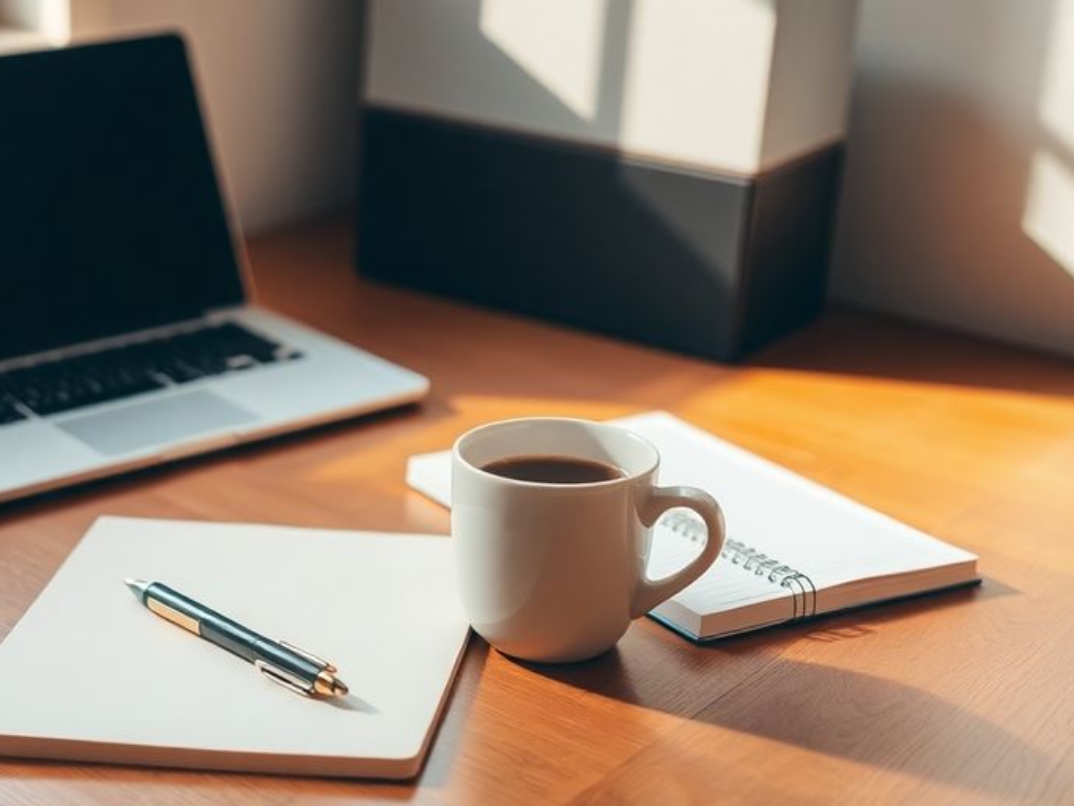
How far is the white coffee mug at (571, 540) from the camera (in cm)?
73.0
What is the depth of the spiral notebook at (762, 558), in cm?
84.4
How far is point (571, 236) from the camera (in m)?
1.23
